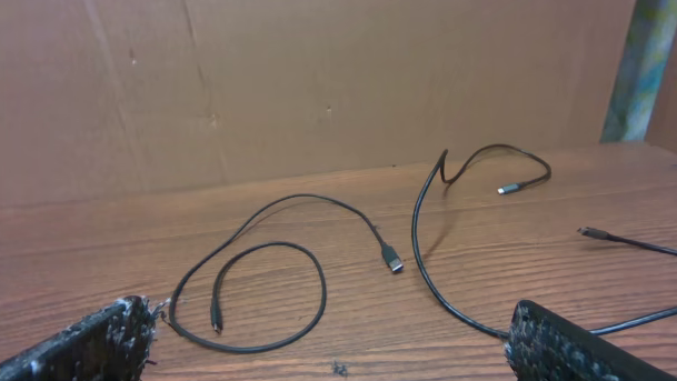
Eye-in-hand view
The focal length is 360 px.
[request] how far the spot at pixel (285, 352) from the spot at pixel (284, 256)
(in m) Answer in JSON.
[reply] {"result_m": 0.137}
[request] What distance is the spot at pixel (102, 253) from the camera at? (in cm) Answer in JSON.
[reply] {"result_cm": 47.4}
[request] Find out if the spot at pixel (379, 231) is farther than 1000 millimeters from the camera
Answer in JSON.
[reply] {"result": false}
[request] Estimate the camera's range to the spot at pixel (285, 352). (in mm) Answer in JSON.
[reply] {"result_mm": 307}
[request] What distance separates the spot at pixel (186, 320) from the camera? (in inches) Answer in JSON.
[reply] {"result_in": 13.8}
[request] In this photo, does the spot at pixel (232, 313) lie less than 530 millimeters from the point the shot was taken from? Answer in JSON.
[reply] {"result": true}
